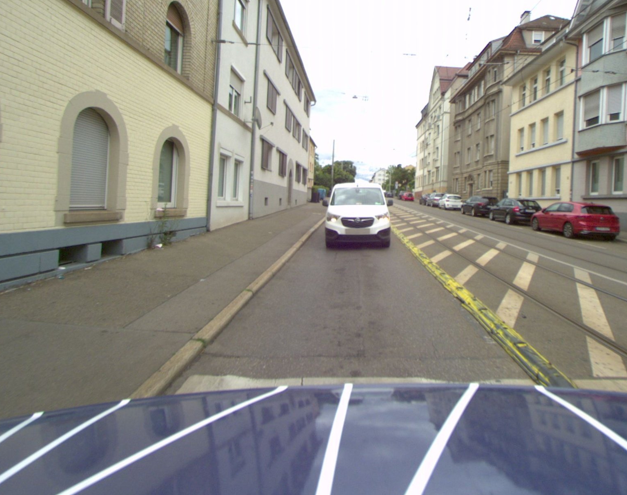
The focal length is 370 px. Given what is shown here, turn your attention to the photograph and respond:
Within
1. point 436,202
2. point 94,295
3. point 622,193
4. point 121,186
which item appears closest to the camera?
point 94,295

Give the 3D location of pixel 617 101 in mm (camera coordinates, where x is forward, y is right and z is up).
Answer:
(15153, 14088, 6687)

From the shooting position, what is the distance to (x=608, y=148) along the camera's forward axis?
51.1 ft

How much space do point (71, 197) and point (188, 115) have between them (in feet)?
13.3

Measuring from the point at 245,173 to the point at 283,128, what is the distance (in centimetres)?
676

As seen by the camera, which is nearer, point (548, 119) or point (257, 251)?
point (257, 251)

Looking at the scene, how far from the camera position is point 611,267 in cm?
957

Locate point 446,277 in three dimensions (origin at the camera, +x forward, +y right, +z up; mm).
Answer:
(7973, 2930, -652)

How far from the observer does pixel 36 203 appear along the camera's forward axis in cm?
549

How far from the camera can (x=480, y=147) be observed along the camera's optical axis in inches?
1410

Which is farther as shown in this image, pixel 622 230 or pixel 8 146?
pixel 622 230

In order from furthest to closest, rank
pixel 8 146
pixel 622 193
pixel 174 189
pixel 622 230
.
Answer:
pixel 622 193 > pixel 622 230 > pixel 174 189 > pixel 8 146

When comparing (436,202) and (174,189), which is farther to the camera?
(436,202)

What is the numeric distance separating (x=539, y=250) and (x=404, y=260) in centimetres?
579

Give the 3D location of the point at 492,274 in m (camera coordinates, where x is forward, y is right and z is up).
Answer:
(8.31, 4.14, -0.62)

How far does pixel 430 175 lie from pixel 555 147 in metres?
38.1

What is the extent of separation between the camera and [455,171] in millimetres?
43651

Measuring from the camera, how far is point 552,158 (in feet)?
69.9

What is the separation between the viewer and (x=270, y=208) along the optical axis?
18.6m

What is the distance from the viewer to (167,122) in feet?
28.1

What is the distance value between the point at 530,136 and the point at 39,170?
90.5 ft

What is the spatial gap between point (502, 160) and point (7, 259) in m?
33.1

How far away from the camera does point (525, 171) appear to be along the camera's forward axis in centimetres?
2488
